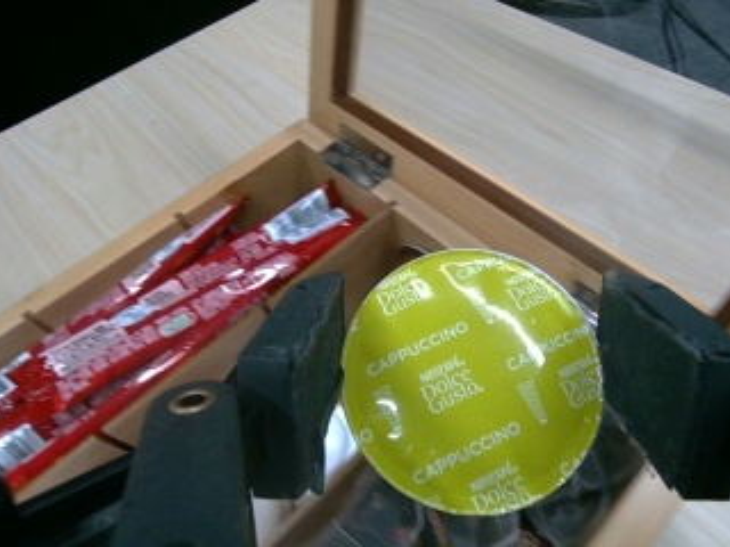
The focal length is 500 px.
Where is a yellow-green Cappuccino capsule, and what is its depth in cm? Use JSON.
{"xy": [471, 379], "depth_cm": 8.4}
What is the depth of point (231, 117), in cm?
38.1
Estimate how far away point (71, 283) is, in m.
0.205
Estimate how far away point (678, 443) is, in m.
0.073
